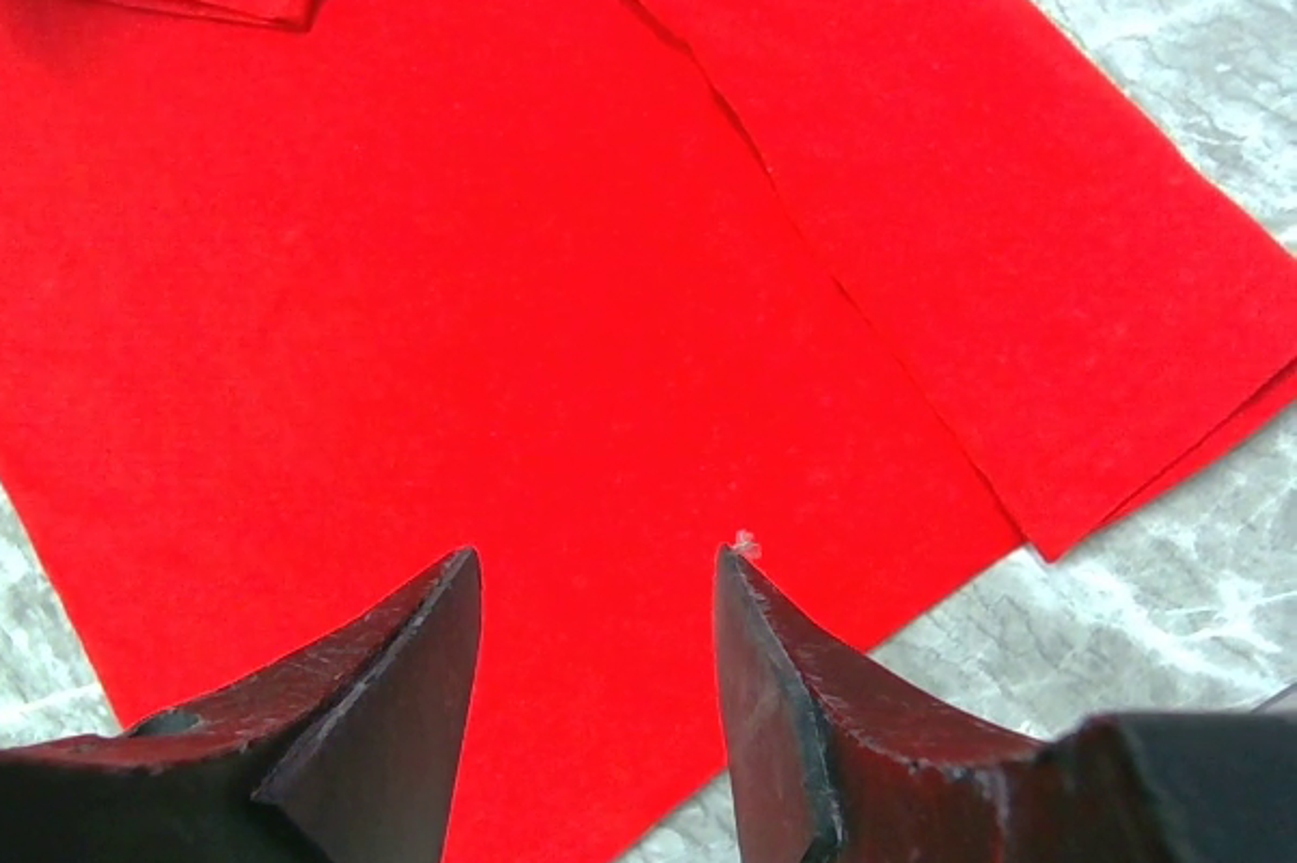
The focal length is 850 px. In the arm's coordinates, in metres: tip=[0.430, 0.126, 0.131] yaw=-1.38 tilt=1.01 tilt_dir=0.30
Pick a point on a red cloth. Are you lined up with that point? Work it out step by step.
Red cloth: at (296, 316)
Going straight down, the gripper lands at: (675, 575)
Gap right in the picture: about -0.132 m
Gap up in the picture: about 0.090 m
Picture right, in the arm's axes = (cos(yaw), sin(yaw)) = (cos(-1.38), sin(-1.38)) = (0.190, -0.982)
Picture up, in the arm's axes = (-sin(yaw), cos(yaw)) = (0.982, 0.190)
Move = gap right * picture right + gap up * picture up = -0.132 * (0.190, -0.982) + 0.090 * (0.982, 0.190) = (0.063, 0.147) m
Target = tip + move = (0.430, 0.126) + (0.063, 0.147) = (0.493, 0.273) m
Length of the move = sqrt(0.063^2 + 0.147^2) = 0.160 m
Lined up (within 0.02 m)? 0.160 >= 0.02, so no
